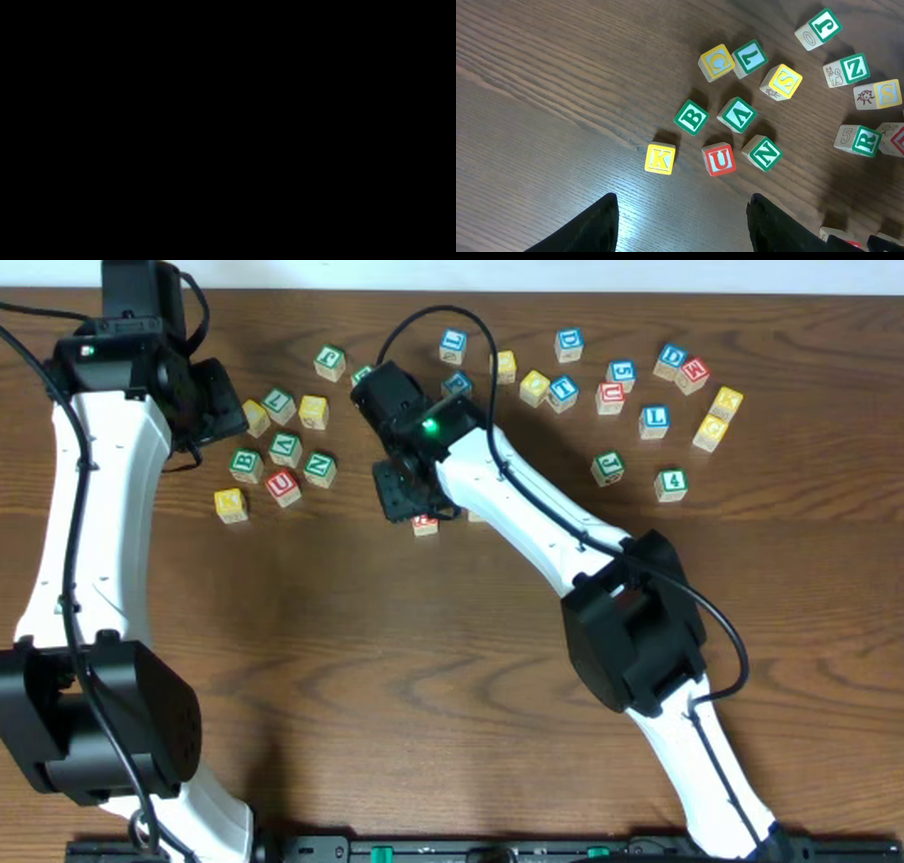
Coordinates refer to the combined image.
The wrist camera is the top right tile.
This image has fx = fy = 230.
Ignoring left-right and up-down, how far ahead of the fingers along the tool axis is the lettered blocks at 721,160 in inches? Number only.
5.5
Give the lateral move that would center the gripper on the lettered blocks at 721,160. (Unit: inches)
right 1.8
